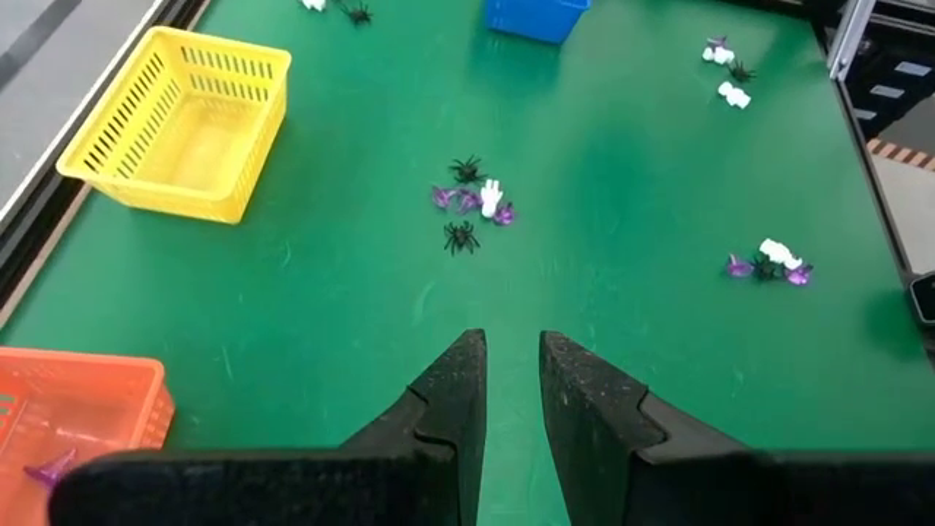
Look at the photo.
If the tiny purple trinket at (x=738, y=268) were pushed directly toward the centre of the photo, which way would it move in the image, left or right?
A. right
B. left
B.
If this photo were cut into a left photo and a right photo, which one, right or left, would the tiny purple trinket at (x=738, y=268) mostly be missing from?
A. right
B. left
B.
